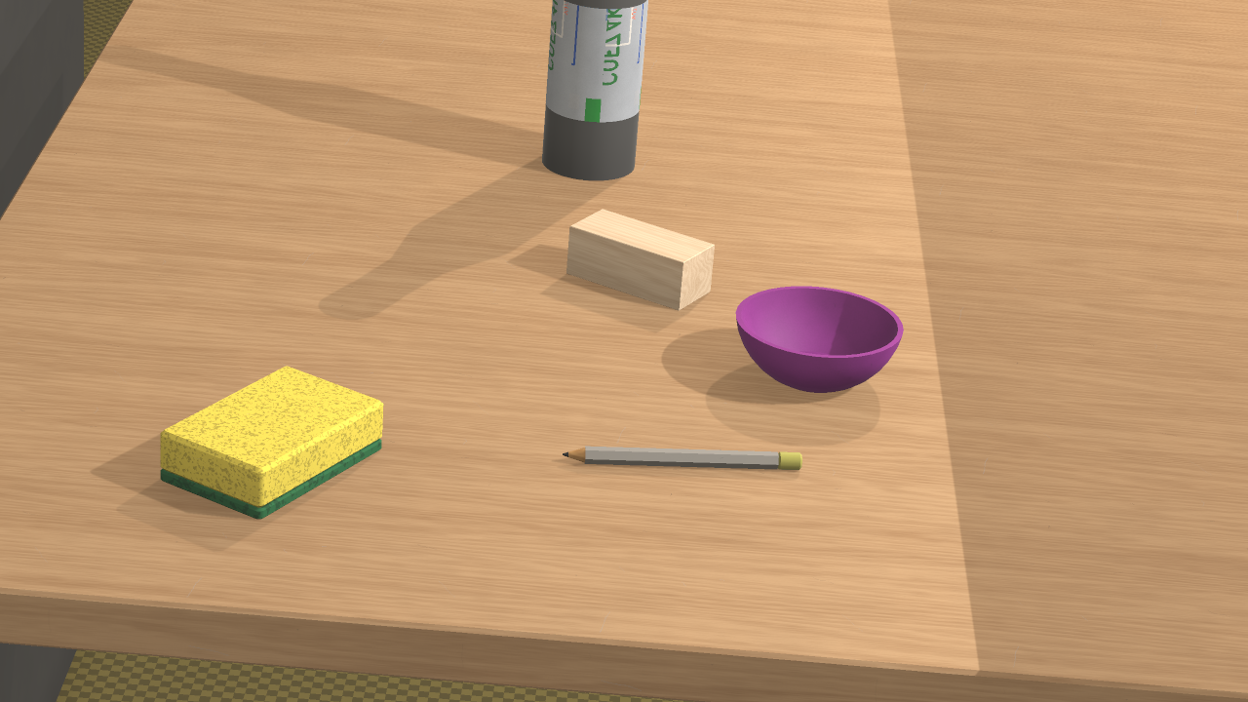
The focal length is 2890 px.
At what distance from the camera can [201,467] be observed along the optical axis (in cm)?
141.8

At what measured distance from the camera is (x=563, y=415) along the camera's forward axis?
1536 millimetres

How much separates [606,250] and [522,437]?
0.672 feet

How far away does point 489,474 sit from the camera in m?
1.471

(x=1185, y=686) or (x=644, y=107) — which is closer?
(x=1185, y=686)

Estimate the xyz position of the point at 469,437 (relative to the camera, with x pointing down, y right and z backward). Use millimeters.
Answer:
(45, -81, -1506)

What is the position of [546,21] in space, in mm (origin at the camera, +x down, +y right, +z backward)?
(-240, -57, -2108)

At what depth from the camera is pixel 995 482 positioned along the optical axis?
4.936 ft

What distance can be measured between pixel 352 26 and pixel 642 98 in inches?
9.16

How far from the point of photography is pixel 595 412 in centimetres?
154.2

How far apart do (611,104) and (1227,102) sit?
0.501 m

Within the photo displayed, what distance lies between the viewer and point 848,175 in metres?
1.878

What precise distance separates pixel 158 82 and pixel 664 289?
17.88 inches

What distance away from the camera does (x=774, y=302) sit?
1.622 meters

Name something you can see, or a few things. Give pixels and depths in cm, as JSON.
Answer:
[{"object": "bowl", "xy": [817, 336], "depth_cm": 162.6}, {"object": "sponge", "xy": [271, 442], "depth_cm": 142.4}]

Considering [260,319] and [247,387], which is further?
[260,319]

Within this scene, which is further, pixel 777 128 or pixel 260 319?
pixel 777 128

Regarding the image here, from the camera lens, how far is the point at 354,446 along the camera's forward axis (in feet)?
4.795
